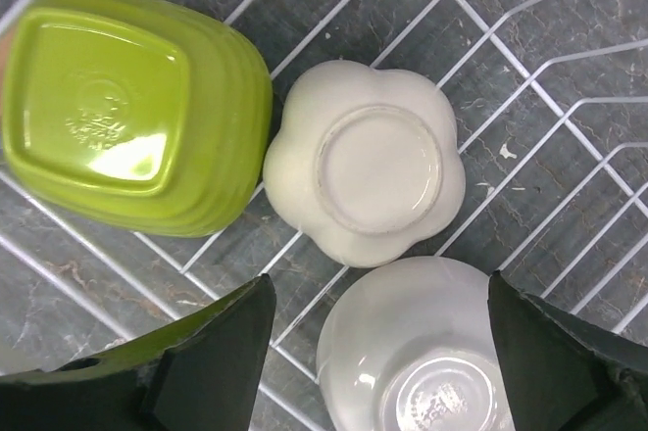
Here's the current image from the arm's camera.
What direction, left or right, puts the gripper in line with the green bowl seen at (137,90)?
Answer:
Left.
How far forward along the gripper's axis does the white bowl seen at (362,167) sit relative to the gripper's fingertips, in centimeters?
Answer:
About 4.8 centimetres.
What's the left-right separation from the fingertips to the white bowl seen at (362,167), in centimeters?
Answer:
0.8 centimetres to the left.
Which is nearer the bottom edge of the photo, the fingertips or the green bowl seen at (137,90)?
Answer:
The fingertips.
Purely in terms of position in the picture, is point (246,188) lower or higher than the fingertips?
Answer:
Higher.
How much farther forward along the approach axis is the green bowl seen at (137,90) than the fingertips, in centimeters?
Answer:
About 5.4 centimetres.
